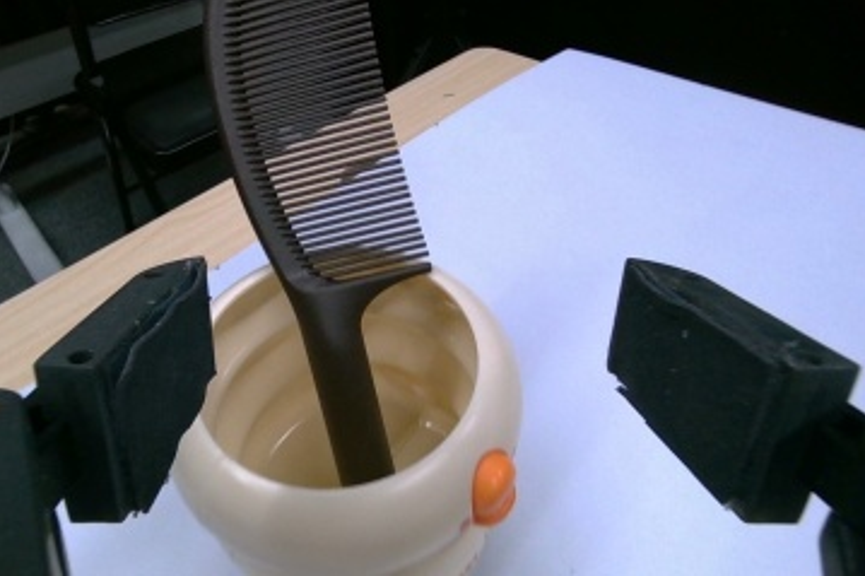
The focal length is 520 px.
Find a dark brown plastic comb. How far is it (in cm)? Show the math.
Pixel: (299, 95)
Endpoints: (264, 246), (414, 210)
Size in the image = sqrt((414 - 264)**2 + (246 - 210)**2) = 154 px
Physical size ~ 4.6 cm
Depth = focal length * physical size / size in the image = 520 * 4.6 / 154 = 15.5 cm
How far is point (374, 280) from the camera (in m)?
0.16
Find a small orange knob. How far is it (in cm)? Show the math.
Pixel: (495, 492)
Endpoints: (493, 451), (493, 524)
Size in the image = 524 - 451 = 73 px
Physical size ~ 1.8 cm
Depth = focal length * physical size / size in the image = 520 * 1.8 / 73 = 12.8 cm
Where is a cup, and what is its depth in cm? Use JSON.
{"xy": [403, 524], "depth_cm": 11.9}
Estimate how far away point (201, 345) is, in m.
0.09
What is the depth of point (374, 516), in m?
0.12
